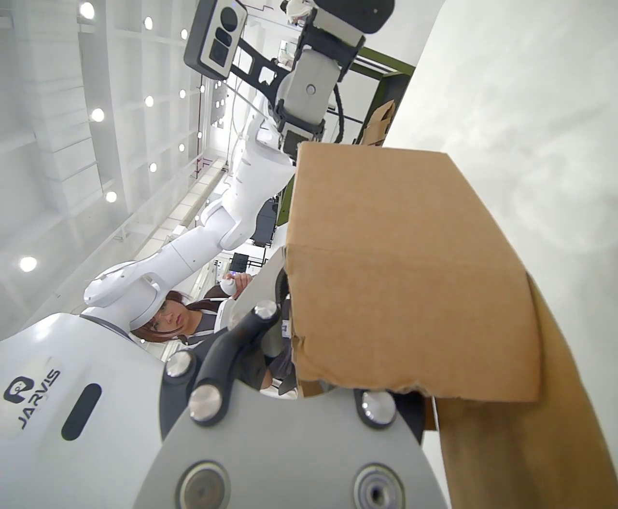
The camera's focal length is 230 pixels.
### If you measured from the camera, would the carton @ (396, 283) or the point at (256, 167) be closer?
The carton @ (396, 283)

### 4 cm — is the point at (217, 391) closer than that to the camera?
No

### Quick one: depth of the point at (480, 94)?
29.5 cm

